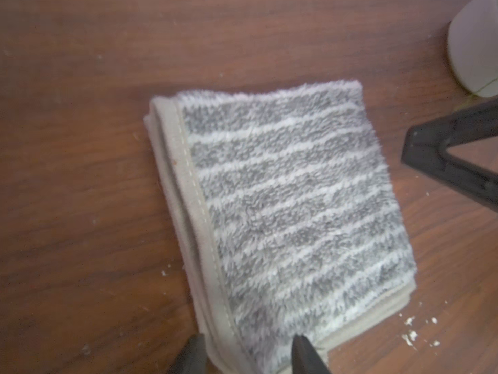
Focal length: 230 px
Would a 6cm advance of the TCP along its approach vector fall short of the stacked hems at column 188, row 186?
no
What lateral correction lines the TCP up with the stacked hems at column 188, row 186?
left: 2.6cm
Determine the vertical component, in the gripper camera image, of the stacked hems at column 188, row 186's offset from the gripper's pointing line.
up: 4.6cm
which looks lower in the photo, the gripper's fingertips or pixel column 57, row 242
the gripper's fingertips
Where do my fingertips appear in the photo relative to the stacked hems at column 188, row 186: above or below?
below
